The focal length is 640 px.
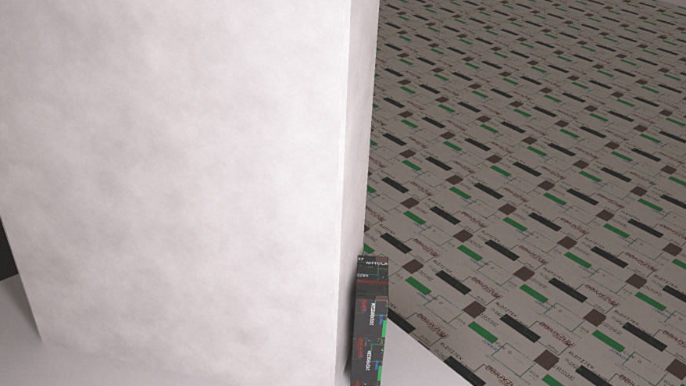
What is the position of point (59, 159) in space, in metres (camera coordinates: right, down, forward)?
(-0.332, -0.039, 0.748)

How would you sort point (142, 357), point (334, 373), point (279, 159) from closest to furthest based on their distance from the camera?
1. point (279, 159)
2. point (334, 373)
3. point (142, 357)

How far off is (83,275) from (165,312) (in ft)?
0.393

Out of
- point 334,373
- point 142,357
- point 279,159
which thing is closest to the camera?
point 279,159

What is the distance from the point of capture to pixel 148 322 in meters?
0.874

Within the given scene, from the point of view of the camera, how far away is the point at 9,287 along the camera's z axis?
1.054 metres

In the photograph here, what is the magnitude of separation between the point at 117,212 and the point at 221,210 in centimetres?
13.9

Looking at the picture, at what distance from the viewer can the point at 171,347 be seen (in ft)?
2.928

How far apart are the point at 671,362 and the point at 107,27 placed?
1.777 metres

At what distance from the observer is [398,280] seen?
6.734 feet

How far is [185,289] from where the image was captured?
2.692ft

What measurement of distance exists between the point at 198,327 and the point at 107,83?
13.82 inches

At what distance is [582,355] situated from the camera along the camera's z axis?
1817mm

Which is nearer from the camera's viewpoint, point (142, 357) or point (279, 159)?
point (279, 159)

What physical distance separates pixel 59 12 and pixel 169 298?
0.379 metres

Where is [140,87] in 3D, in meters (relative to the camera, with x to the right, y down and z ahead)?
(-0.212, -0.110, 0.667)

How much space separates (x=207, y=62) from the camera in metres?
0.633

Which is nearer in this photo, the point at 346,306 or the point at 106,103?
the point at 106,103

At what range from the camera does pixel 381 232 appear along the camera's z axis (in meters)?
2.260

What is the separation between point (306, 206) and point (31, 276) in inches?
17.20

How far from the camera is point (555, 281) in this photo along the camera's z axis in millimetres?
2076

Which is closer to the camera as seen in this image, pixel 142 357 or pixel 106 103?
pixel 106 103

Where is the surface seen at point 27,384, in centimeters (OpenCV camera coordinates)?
(-44.2, 26.8, 89.6)
